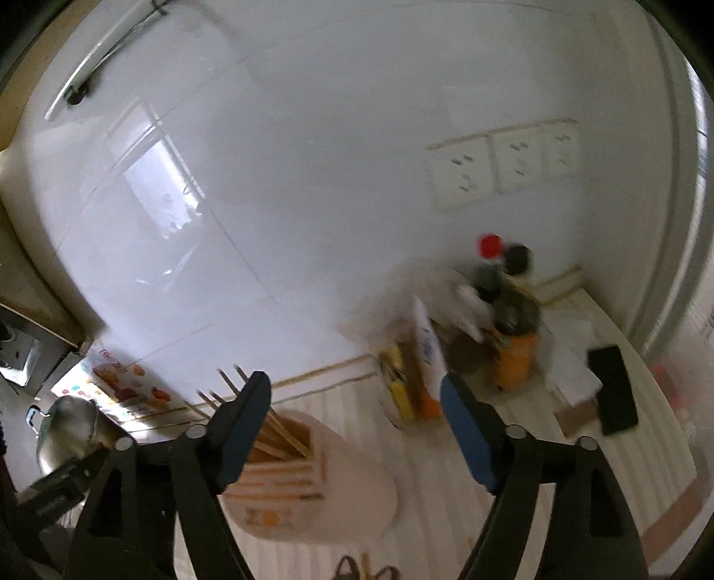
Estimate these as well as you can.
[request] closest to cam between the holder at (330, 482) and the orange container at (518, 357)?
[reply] holder
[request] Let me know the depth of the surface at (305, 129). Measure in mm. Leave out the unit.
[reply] 250
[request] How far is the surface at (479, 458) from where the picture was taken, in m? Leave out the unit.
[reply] 0.068
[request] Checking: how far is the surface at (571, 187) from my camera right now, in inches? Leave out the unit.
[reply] 12.1
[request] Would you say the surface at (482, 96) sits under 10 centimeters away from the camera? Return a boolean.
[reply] False
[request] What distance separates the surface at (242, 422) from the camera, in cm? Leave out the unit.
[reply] 8.0
